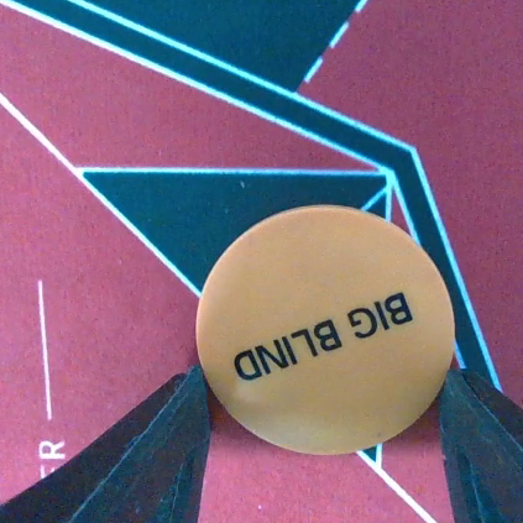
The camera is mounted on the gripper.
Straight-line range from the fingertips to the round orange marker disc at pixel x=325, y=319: 19 mm.
